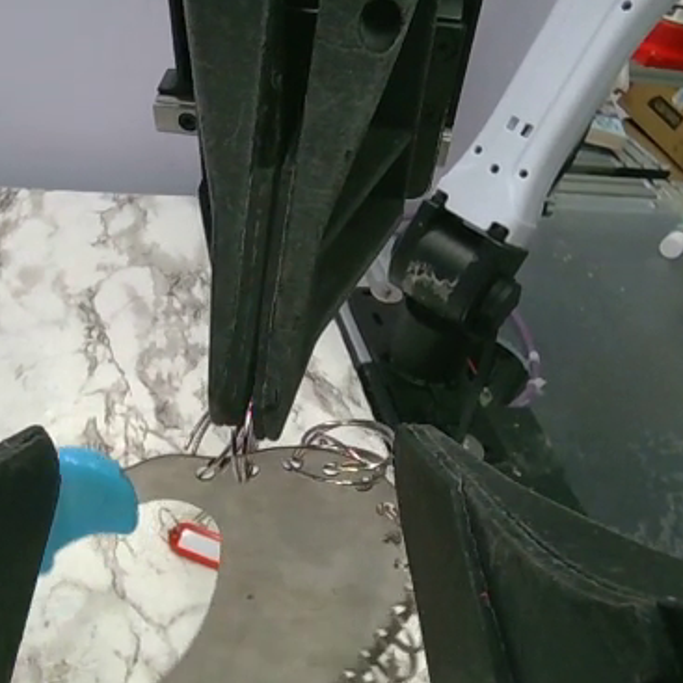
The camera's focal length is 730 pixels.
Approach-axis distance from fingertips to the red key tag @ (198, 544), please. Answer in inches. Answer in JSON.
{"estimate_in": 4.4}
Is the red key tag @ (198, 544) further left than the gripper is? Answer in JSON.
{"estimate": true}
